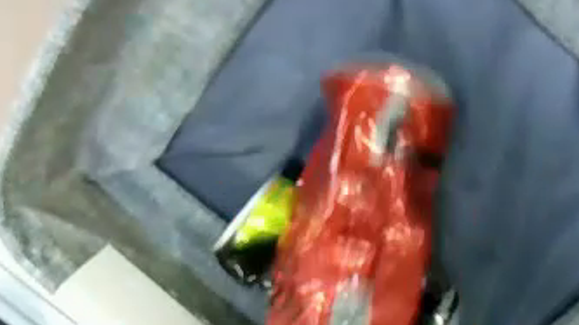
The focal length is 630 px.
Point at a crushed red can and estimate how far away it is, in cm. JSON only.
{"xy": [357, 244], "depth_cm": 21.1}
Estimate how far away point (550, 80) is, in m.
0.255
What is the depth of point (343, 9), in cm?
25.3
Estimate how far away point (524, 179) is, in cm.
27.7
